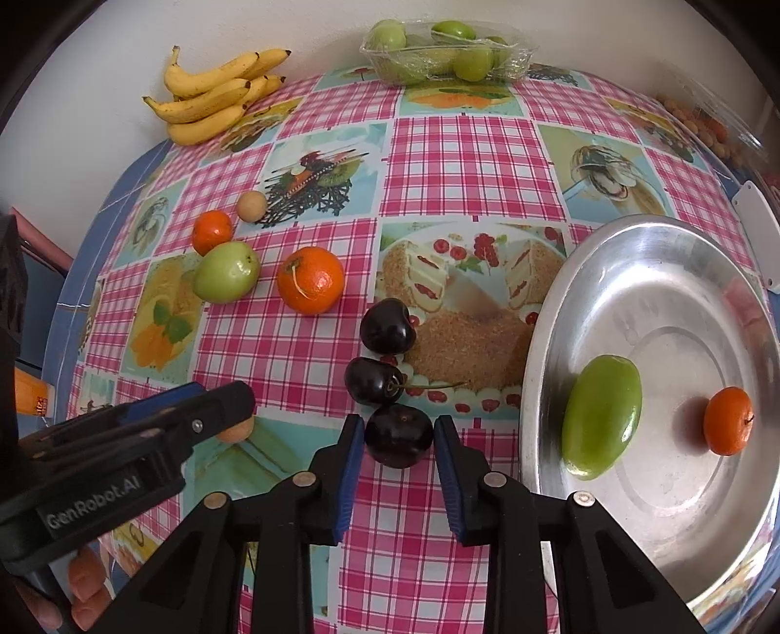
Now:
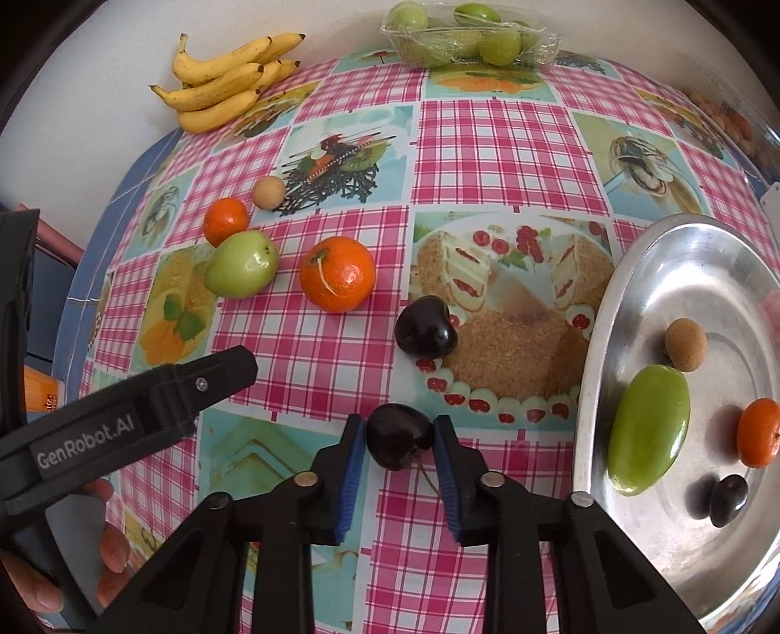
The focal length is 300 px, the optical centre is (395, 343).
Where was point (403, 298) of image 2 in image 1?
[369, 301]
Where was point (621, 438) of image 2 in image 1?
[571, 423]
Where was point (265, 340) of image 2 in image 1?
[247, 341]
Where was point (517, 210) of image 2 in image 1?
[476, 219]
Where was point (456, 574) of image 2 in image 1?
[422, 556]
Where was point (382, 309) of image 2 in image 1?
[351, 311]
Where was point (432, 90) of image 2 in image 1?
[405, 107]
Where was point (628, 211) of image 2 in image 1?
[585, 216]
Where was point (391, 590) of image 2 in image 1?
[362, 573]
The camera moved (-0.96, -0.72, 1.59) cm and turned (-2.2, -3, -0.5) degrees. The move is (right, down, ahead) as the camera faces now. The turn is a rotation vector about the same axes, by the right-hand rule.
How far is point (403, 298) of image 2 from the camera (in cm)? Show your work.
In image 1: (369, 301)
Lens distortion: small
Without the rotation = (369, 301) rotated by (2.2, 3, 0.5) degrees = (385, 289)
Shift in x = 385 − 403 = -18 px
Pixels from centre = 385 − 395 = -10 px
Depth = (focal length × move right − pixels from centre × move ahead) / shift = (300 × (-0.96) − (-10) × 1.59) / (-18) = (-288 − (-15.9)) / (-18) = -272.1 / (-18) = 15.1 cm
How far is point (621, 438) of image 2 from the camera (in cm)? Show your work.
In image 1: (571, 423)
Lens distortion: too large to triangulate
Estimated depth ≈ 8.9 cm
